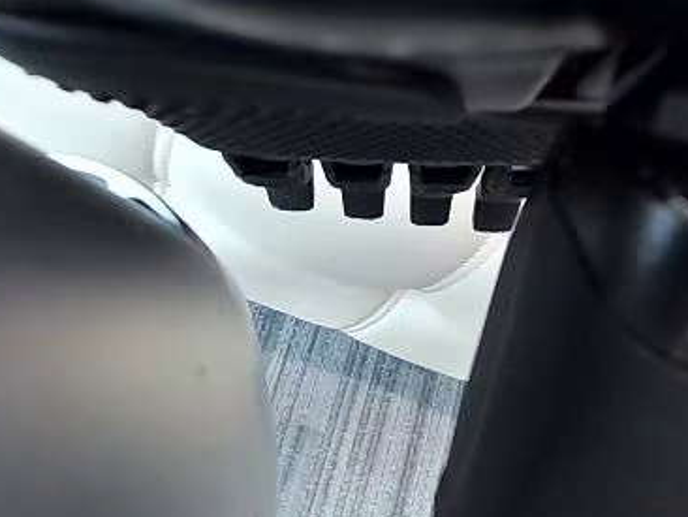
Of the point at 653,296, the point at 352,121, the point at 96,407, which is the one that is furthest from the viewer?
the point at 96,407

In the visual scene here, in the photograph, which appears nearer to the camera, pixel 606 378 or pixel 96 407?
pixel 606 378

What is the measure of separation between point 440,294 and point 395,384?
0.274 m

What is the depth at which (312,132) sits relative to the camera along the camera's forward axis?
7.0 cm

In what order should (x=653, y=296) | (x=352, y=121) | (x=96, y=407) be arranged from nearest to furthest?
(x=653, y=296) → (x=352, y=121) → (x=96, y=407)

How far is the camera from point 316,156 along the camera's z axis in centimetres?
7.8

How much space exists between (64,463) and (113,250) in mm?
31

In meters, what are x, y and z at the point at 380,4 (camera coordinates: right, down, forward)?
(0.003, -0.022, 0.049)

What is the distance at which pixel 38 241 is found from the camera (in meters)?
0.076

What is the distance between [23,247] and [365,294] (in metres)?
0.340

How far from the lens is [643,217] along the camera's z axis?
0.041m

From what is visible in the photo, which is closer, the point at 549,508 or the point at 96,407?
the point at 549,508

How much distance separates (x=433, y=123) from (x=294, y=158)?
0.091 feet

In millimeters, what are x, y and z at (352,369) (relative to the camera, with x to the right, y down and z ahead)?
(10, 121, 605)

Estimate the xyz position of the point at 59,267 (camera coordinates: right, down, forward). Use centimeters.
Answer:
(-3.7, 0.1, 8.0)

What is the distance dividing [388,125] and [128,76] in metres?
0.027

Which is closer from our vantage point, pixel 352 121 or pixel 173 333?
pixel 352 121

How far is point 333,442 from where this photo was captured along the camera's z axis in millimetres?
580

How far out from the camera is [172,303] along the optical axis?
111mm

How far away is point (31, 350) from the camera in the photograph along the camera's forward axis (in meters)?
0.078

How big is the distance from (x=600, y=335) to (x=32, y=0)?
58 millimetres

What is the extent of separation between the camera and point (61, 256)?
0.080 meters

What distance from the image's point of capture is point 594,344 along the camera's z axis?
0.044 m
